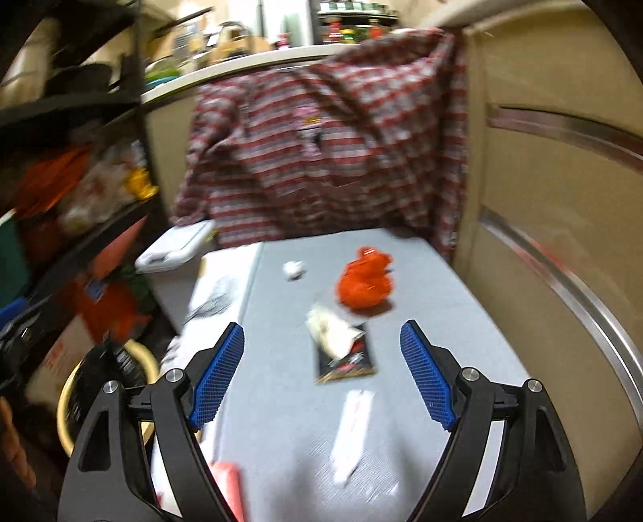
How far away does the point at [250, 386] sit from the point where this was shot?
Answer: The distance from the camera to the point at [250, 386] is 273 mm.
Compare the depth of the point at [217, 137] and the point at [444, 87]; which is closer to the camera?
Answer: When the point at [217, 137] and the point at [444, 87] are compared by distance to the camera, the closer is the point at [444, 87].
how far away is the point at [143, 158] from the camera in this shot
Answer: The distance between the camera and the point at [143, 158] comes out to 595 mm.
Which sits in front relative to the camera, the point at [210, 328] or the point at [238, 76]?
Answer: Checking the point at [210, 328] against the point at [238, 76], the one with less depth is the point at [210, 328].
